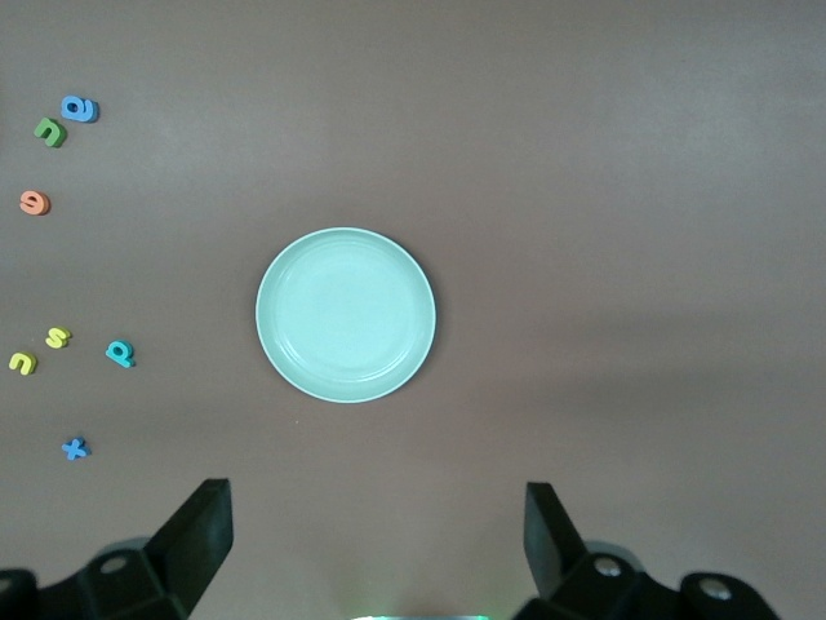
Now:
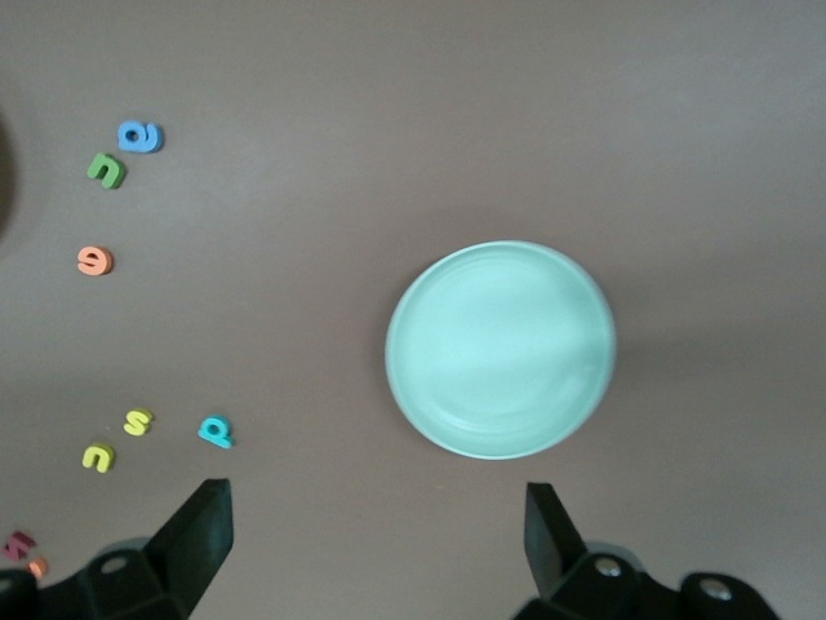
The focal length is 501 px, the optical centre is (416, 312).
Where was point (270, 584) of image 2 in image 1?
[153, 485]
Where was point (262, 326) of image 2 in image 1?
[165, 272]
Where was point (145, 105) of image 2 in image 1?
[85, 84]
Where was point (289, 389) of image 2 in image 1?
[182, 326]
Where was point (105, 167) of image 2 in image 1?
[49, 129]
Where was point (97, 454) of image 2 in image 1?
[22, 359]
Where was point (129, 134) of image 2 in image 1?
[70, 106]
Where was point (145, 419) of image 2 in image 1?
[63, 335]
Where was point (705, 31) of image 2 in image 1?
[531, 84]
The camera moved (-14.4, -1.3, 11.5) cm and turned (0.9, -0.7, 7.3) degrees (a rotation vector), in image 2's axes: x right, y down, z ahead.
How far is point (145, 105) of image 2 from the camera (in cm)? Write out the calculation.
In image 1: (85, 84)
Lens distortion: small
With the camera's turn undone = (85, 84) rotated by (-0.9, 0.7, -7.3) degrees = (70, 138)
Parallax in x = 70 - 145 = -75 px
Pixels from centre = 70 - 416 = -346 px
Depth = (focal length * move right - pixels from centre * move ahead) / parallax = (501 * (-14.4) - (-346) * 11.5) / (-75) = (-7214.4 - (-3979)) / (-75) = -3235.4 / (-75) = 43.1 cm
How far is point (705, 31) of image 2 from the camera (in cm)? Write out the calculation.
In image 1: (531, 84)
Lens distortion: small
With the camera's turn undone = (531, 84) rotated by (-0.9, 0.7, -7.3) degrees = (507, 80)
Parallax in x = 507 - 705 = -198 px
Pixels from centre = 507 - 416 = 91 px
Depth = (focal length * move right - pixels from centre * move ahead) / parallax = (501 * (-14.4) - 91 * 11.5) / (-198) = (-7214.4 - 1046.5) / (-198) = -8260.9 / (-198) = 41.7 cm
